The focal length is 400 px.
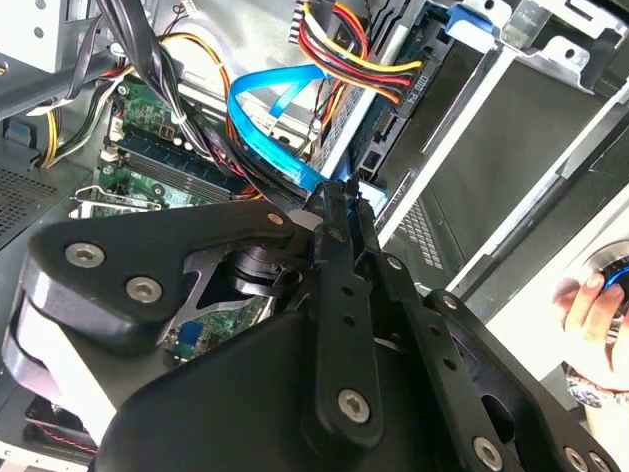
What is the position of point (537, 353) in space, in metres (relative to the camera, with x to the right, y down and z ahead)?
(0.257, 0.135, 0.454)

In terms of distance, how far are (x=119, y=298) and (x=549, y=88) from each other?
0.743 ft

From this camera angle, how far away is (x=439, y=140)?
0.167 metres

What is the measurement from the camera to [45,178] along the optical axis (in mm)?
309

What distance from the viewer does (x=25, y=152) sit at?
1.059 ft

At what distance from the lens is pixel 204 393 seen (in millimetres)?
61

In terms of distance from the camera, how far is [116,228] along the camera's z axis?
7.9 centimetres

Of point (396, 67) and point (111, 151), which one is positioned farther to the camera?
point (111, 151)

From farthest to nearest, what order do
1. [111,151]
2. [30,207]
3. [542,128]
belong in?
[111,151]
[30,207]
[542,128]

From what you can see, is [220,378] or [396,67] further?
[396,67]

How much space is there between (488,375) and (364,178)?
3.99 inches

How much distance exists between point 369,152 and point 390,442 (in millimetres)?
127

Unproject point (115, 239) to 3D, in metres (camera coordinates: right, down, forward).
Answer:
(-0.038, 0.001, 0.076)

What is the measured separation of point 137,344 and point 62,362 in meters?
0.012

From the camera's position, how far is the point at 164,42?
0.267 metres

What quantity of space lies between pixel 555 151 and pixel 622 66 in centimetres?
5.5

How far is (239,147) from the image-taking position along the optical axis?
0.261m

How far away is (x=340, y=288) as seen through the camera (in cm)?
9.1

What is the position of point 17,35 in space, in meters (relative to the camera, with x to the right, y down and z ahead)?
(-0.108, -0.073, 0.141)

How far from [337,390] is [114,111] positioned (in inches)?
11.85

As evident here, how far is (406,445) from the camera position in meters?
0.068

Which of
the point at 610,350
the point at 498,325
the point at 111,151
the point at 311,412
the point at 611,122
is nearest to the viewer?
the point at 311,412

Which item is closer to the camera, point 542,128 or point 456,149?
point 542,128
